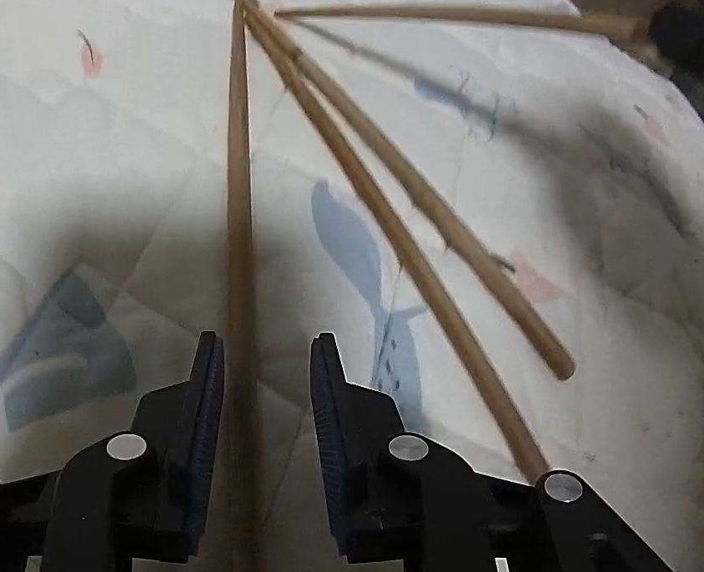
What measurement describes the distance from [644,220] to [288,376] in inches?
8.15

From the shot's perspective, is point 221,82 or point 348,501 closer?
point 348,501

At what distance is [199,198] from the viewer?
0.530 ft

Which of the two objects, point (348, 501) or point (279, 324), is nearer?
point (348, 501)

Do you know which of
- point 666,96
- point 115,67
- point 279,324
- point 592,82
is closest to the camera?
point 279,324

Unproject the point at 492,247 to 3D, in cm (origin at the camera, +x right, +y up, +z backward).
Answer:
(5.4, 1.4, -19.2)

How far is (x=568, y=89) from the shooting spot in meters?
0.288

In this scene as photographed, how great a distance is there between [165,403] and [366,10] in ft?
0.785

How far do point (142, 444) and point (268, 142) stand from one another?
133 mm

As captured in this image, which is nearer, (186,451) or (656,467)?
(186,451)

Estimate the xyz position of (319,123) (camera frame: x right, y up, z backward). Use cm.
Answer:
(-1.2, 6.3, -19.3)

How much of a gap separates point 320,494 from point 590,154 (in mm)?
224

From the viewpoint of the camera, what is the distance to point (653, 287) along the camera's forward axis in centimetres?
21.4

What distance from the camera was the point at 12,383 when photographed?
0.112 meters

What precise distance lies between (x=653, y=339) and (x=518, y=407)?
3.42 inches

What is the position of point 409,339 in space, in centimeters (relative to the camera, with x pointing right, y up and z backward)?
(1.8, -1.7, -15.9)

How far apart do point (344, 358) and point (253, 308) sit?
30 millimetres

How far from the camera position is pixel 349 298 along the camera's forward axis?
0.160 m

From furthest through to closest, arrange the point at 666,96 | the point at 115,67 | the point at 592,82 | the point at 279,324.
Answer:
the point at 666,96 > the point at 592,82 > the point at 115,67 > the point at 279,324

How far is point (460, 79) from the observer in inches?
9.83

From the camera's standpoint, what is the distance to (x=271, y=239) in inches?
6.37

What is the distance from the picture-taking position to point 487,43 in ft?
0.931

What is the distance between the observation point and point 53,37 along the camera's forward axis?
17.8 cm
